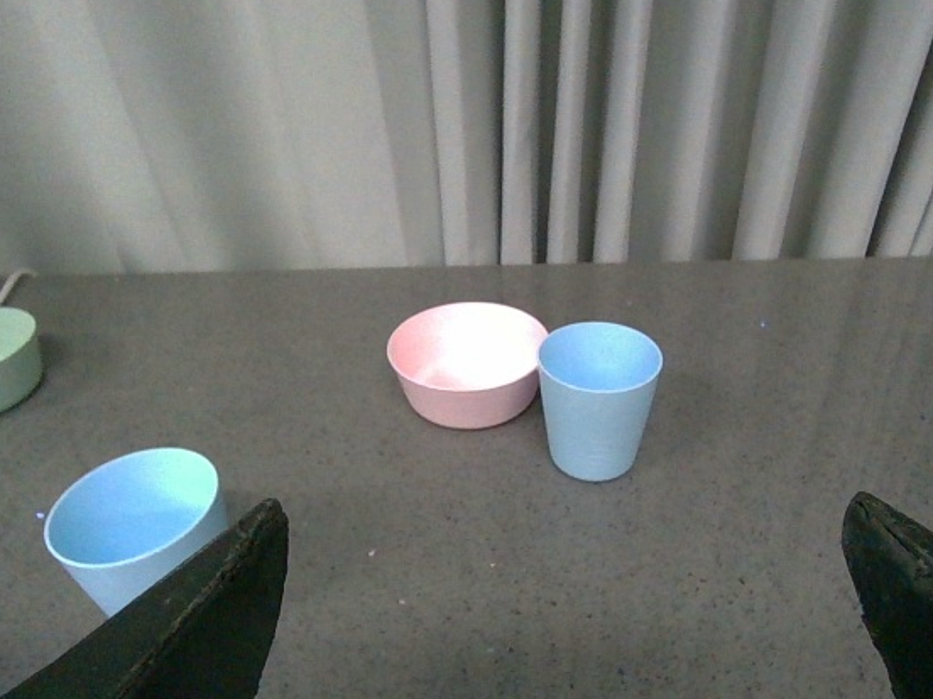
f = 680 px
Operator: How long is the cup at x=599, y=365 at its longest point? Spell it out.
Robot: four inches
Operator: 1.9 inches wide hole, the cup at x=599, y=365 pass or not
Robot: no
